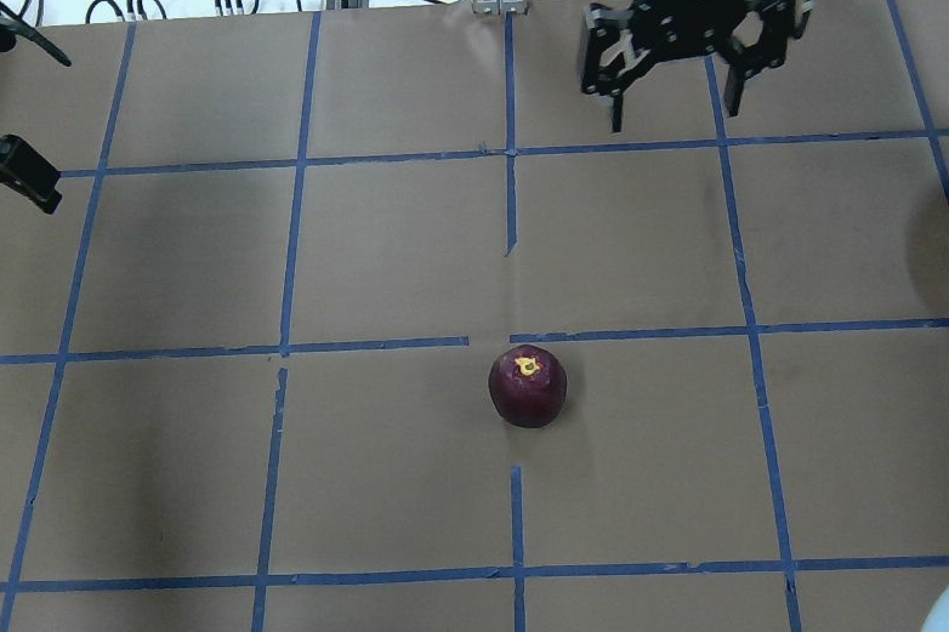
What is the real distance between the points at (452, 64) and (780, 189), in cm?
41.9
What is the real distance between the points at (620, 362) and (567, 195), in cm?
21.1
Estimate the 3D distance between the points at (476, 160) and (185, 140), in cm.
35.6
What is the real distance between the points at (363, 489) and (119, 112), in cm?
58.3
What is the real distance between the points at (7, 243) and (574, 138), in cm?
66.5
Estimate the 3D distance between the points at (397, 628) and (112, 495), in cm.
31.6
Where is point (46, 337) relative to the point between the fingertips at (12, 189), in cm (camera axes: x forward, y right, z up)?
13.2, -3.8, -13.4
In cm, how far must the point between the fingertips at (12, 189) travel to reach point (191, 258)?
20.3
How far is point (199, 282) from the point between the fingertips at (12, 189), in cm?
20.9
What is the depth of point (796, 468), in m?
0.810
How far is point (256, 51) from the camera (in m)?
1.070
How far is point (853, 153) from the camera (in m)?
0.951
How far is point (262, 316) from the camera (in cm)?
91.0
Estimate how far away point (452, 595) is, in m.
0.777
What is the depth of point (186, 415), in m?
0.869
